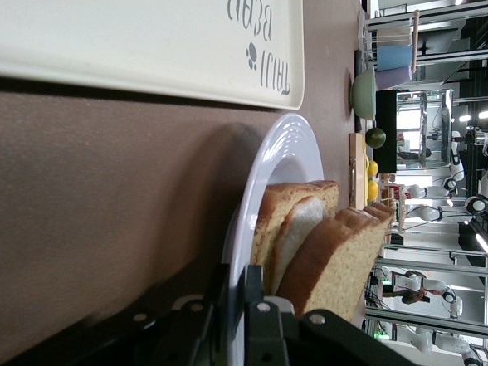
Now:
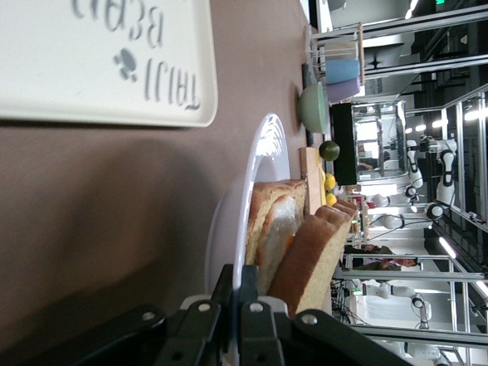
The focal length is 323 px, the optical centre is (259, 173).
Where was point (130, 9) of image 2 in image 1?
[255, 9]
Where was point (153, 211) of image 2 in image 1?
hidden
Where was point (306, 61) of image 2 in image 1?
[359, 47]
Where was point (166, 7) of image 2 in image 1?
[273, 5]
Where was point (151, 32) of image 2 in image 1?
[265, 28]
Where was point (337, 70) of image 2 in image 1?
[389, 56]
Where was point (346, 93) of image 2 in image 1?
[396, 80]
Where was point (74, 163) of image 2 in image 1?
[225, 135]
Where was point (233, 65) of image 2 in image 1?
[309, 54]
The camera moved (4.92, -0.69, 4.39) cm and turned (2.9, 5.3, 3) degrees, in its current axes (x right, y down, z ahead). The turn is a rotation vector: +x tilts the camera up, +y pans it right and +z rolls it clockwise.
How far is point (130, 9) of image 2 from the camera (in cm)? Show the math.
Same point in image 1: (255, 9)
Lens distortion: small
Corrected for the turn = (255, 9) rotated by (-2.9, -5.3, -3) degrees = (217, 29)
Parallax in x = 217 − 130 = 87 px
Pixels from centre = 217 − 259 = -42 px
Depth = (focal length × move right − pixels from centre × move ahead) ÷ parallax = (323 × 4.92 − (-42) × 4.39) ÷ 87 = (1589.16 − (-184.38)) ÷ 87 = 1773.54 ÷ 87 = 20.4 cm
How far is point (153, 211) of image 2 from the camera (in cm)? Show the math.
Same point in image 1: hidden, so can't triangulate
Depth by eye ≈ 21.2 cm
